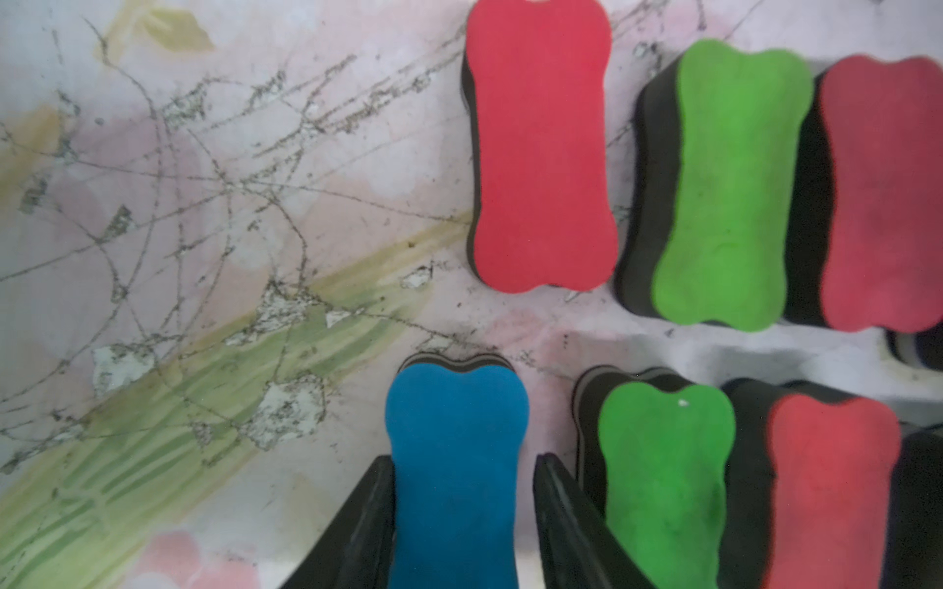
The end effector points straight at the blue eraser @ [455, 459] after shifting three millimetres left and ten millimetres up.
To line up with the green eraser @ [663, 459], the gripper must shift right.
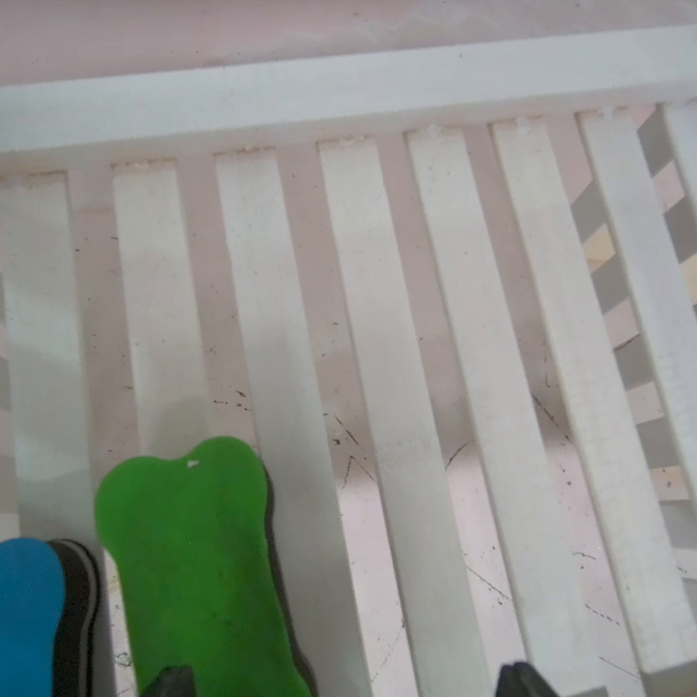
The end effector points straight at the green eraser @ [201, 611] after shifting thirty-one millimetres left and six millimetres up.
